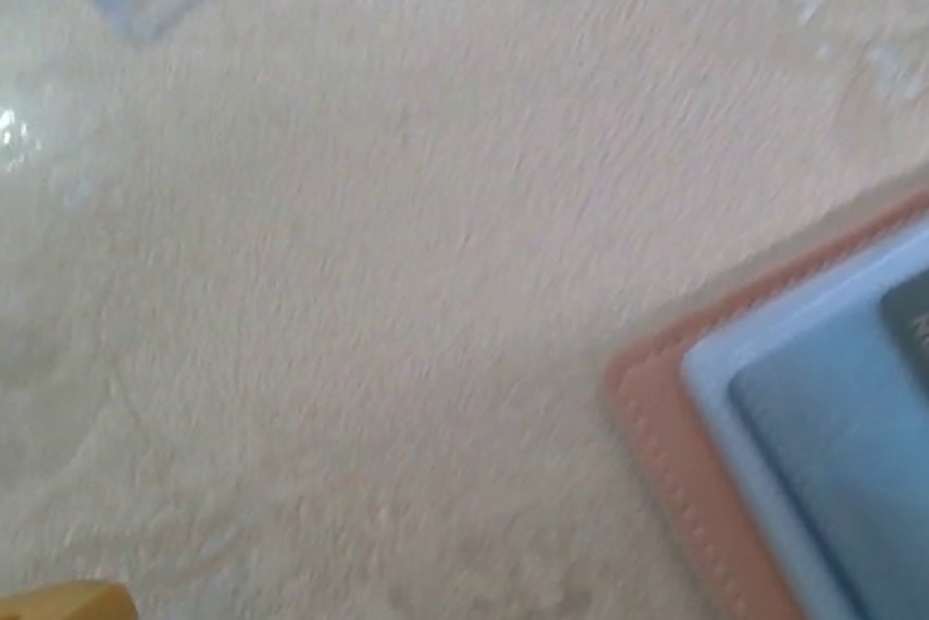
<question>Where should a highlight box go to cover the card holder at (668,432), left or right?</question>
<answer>Right.</answer>
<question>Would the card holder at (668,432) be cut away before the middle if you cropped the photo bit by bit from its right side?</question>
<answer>Yes.</answer>
